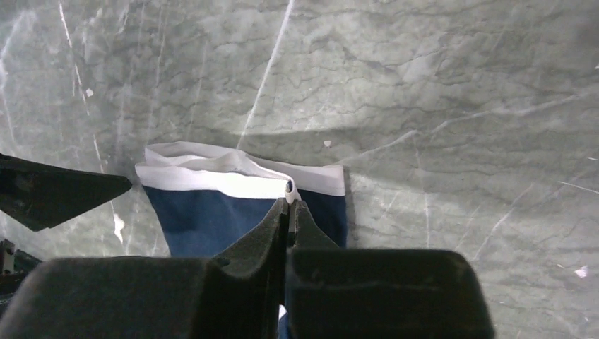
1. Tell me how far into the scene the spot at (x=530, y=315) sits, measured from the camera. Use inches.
6.2 inches
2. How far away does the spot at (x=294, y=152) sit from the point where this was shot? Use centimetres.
18.2 centimetres
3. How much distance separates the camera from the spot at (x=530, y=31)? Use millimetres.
117 millimetres
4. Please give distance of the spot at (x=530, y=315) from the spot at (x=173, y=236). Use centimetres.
24.5 centimetres
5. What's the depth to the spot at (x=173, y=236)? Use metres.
0.252 metres
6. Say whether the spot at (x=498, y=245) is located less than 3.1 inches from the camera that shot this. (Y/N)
N
